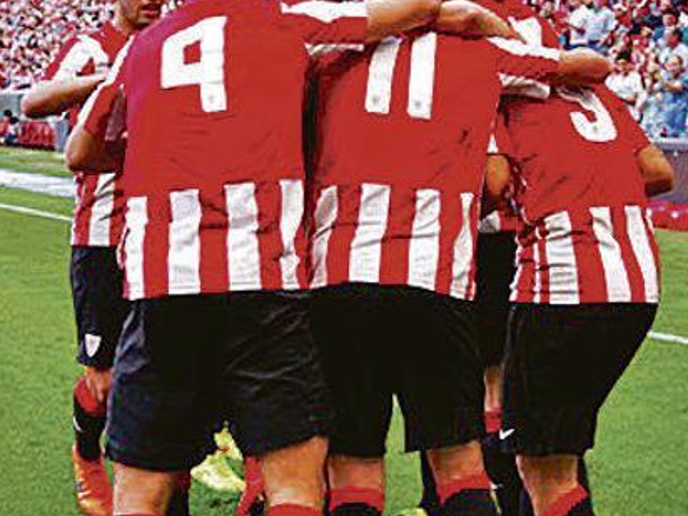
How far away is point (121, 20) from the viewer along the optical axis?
5.14m

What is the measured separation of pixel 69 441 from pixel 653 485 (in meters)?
2.69

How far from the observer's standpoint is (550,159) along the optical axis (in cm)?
390

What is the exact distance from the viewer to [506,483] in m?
4.70

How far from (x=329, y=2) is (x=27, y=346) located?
19.0 ft

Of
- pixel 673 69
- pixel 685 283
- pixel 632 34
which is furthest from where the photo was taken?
pixel 632 34

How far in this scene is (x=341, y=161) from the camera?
3690 mm

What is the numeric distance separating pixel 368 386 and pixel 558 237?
2.20 feet

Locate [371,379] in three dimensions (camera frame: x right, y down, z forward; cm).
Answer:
(7, 32, 372)

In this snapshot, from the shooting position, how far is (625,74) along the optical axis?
2023cm

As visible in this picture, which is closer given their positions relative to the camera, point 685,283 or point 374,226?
point 374,226

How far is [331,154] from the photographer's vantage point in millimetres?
3705

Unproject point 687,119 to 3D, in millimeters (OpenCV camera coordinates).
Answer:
(4785, -1932, 19600)

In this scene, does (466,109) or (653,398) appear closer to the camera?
(466,109)

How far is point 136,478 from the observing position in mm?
3438

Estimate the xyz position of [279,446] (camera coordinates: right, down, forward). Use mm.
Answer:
(-151, 444, 3346)

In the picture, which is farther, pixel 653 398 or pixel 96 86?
pixel 653 398

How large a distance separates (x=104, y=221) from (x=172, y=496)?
1.87 metres

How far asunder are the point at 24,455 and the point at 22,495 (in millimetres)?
666

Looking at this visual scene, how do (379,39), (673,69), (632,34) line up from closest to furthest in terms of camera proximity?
(379,39)
(673,69)
(632,34)

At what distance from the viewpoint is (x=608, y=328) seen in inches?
151

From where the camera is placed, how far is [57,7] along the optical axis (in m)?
51.1

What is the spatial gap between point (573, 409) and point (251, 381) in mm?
950
